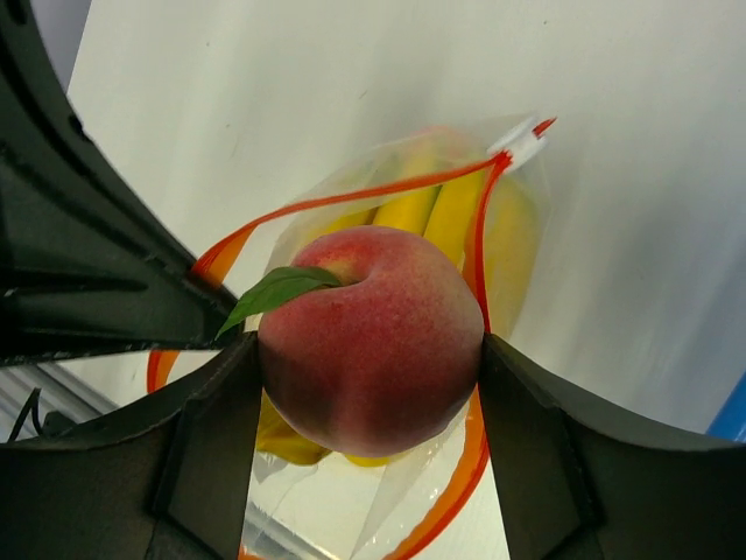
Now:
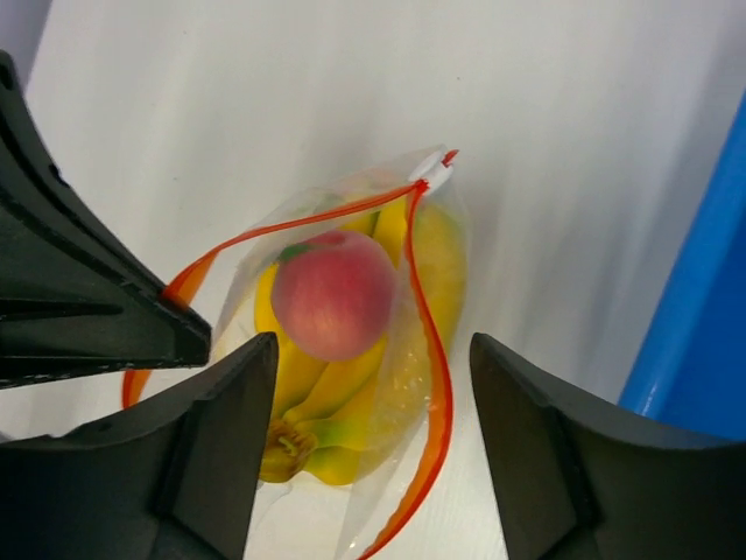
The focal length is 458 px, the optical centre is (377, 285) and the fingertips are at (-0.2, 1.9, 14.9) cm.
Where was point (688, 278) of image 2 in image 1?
out of view
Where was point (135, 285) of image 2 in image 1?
[160, 260]
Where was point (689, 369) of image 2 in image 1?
out of view
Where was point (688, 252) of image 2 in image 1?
out of view
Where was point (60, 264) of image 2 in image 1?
[76, 233]
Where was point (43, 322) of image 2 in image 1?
[62, 295]
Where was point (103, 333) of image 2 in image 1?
[128, 310]
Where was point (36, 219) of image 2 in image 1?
[48, 182]
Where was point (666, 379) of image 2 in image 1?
out of view
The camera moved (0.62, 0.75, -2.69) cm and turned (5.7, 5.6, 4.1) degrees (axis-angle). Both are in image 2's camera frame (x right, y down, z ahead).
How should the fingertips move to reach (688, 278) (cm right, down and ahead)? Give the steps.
Match in image 1: out of view, so can't triangulate
Estimated depth ≈ 21.5 cm
Right of the camera ≈ 14.8 cm
Down from the camera ≈ -0.3 cm
From the fingertips = (right, down, depth) - fingertips = (14.8, -0.3, 21.5) - (-0.2, 1.9, 14.9) = (15.0, -2.2, 6.6) cm
Would the fingertips close on that exact spot? no
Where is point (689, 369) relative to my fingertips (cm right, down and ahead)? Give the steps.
Match in image 1: out of view, so can't triangulate
Estimated depth ≈ 30.8 cm
Right of the camera ≈ 21.3 cm
Down from the camera ≈ 5.7 cm
From the fingertips = (right, down, depth) - fingertips = (21.3, 5.7, 30.8) - (-0.2, 1.9, 14.9) = (21.5, 3.8, 15.9) cm
Would the fingertips close on that exact spot? no
